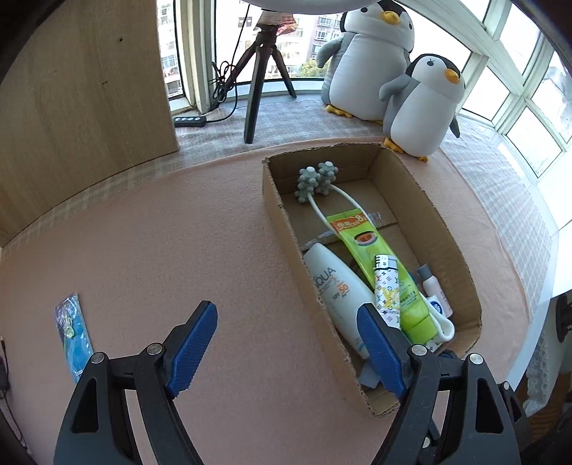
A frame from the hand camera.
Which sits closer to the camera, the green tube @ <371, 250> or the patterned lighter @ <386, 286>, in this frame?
the patterned lighter
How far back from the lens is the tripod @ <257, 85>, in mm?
about 280 millimetres
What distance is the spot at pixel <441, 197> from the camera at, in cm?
about 33 centimetres
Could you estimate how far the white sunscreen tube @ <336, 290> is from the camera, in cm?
about 20 centimetres
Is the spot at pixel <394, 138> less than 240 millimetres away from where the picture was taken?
no
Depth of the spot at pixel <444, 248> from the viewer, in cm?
about 22 centimetres
